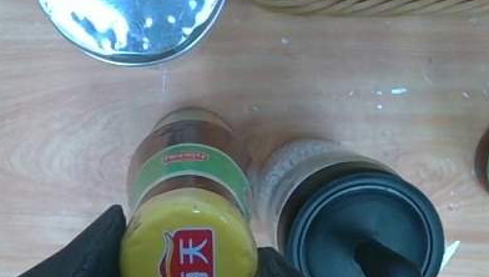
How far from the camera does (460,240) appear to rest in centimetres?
33.0

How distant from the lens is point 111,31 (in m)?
0.153

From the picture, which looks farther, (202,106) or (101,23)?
(202,106)

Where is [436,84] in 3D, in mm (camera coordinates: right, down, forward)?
(107, -30, 318)

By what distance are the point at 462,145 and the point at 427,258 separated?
12.9 centimetres

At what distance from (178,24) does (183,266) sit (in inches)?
2.79

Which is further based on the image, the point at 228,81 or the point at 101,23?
the point at 228,81

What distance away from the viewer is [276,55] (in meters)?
0.308

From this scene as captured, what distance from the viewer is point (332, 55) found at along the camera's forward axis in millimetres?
311

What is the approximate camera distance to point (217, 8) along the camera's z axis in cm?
15.8

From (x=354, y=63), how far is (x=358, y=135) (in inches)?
1.58

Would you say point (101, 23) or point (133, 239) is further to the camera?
point (101, 23)

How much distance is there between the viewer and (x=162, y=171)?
144 millimetres

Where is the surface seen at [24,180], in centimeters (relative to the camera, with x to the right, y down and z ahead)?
(-12.8, 2.4, 30.2)

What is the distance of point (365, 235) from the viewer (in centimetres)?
20.7

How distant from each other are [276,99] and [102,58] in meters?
0.161

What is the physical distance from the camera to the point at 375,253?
191 mm
